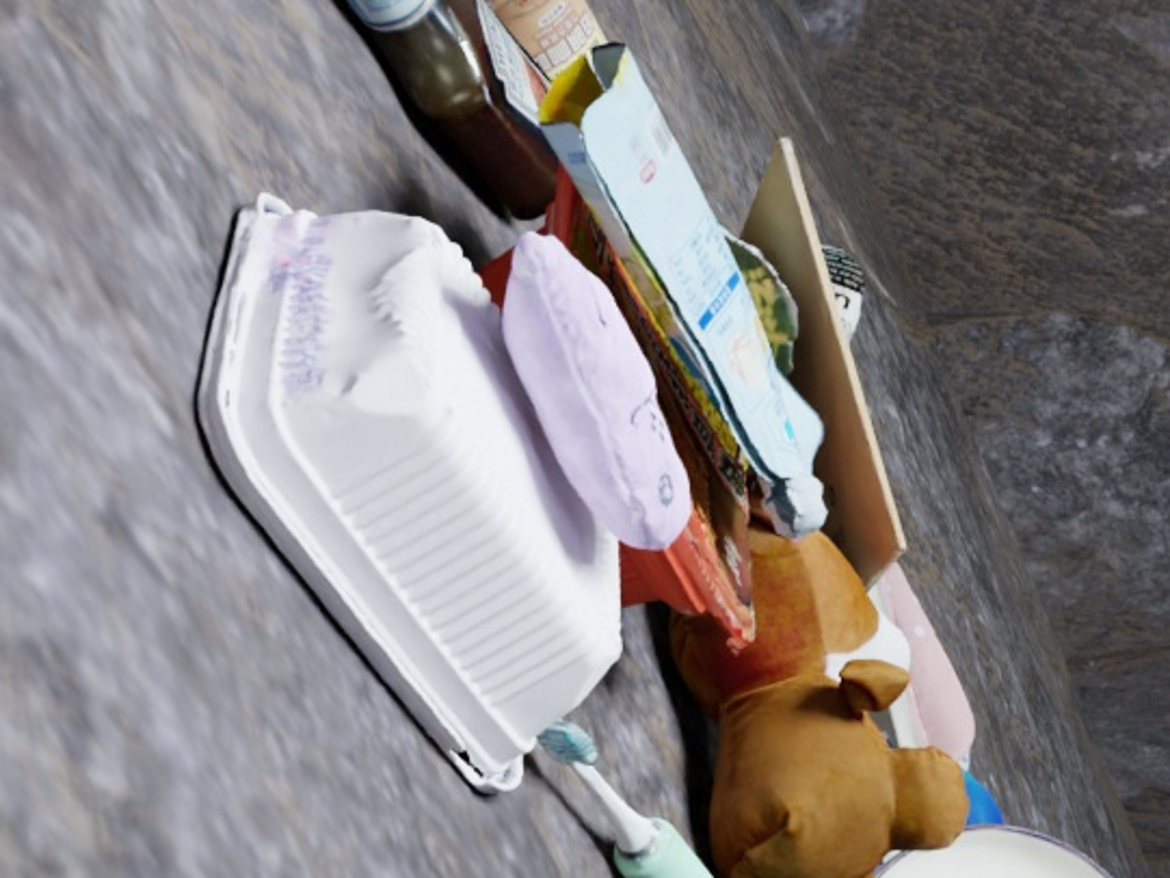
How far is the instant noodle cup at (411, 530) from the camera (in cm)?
62.5
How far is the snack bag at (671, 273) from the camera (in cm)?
75.9
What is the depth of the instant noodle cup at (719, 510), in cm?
79.7
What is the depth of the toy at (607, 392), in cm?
63.1
